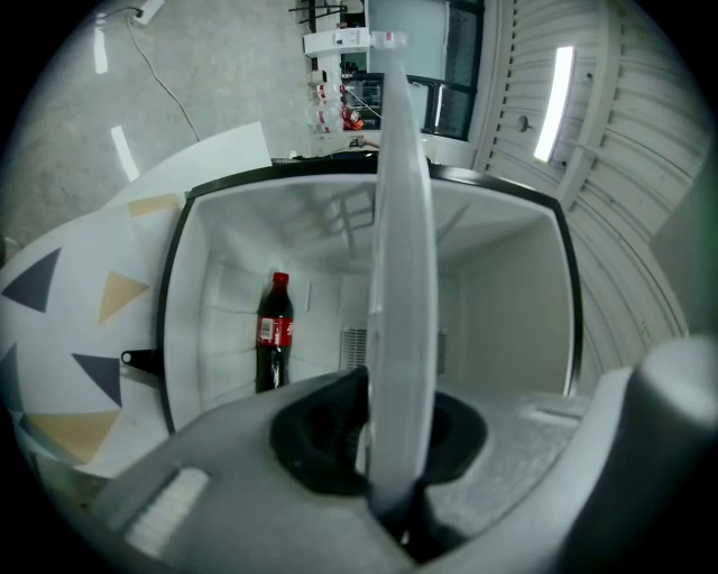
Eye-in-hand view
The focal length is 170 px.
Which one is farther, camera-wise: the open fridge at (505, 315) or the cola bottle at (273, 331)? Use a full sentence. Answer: Of the open fridge at (505, 315) and the cola bottle at (273, 331), the camera is farther from the cola bottle.
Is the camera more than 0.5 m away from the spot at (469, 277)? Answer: no
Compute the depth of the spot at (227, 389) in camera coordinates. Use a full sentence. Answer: From the lens, the spot at (227, 389) is about 19.3 cm away.
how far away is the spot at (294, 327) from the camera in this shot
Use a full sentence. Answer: The distance between the lens and the spot at (294, 327) is 31.8 cm.
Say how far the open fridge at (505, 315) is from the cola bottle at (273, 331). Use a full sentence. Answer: In the real scene, the open fridge at (505, 315) and the cola bottle at (273, 331) are separated by 36.3 cm, point to point.
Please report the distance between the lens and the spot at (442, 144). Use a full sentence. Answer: Measured from the camera, the spot at (442, 144) is 239.6 cm away.
